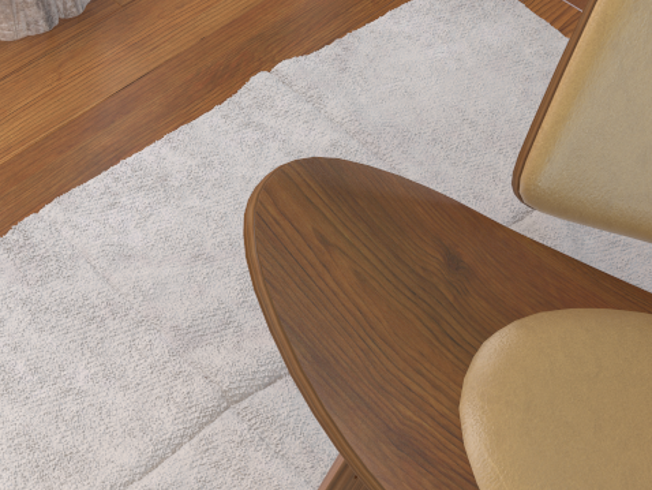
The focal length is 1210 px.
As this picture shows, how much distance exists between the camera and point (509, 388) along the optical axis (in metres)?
1.09

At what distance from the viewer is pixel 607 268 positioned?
1.68m

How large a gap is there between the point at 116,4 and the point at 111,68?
0.15m

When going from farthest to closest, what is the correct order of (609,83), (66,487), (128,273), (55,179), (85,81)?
(85,81) → (55,179) → (128,273) → (66,487) → (609,83)

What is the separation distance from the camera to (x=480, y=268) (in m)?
1.21

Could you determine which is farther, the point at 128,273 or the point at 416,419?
the point at 128,273

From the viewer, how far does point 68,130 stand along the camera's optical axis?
1781mm

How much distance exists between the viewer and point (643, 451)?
1.11 metres

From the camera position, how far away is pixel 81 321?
1559 mm

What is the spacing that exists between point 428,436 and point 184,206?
758 millimetres

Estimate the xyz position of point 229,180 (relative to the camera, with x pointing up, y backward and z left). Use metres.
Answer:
(0.09, -1.73, 0.14)

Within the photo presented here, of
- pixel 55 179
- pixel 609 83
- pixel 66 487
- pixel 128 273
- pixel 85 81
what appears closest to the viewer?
pixel 609 83

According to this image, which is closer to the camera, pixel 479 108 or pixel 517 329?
pixel 517 329

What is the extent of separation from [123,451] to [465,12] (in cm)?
96

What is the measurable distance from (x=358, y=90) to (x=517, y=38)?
0.94 ft

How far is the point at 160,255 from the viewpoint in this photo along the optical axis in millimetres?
1639

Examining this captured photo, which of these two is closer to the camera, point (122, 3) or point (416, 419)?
point (416, 419)

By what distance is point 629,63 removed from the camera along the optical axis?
1228 millimetres

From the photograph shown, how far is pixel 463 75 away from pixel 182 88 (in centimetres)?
43

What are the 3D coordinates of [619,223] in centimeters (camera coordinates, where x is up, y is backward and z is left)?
(2, -130, -31)

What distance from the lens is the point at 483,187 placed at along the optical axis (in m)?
1.75

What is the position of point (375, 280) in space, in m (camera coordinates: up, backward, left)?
(-0.03, -1.09, -0.04)

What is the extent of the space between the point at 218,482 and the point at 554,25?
0.98m
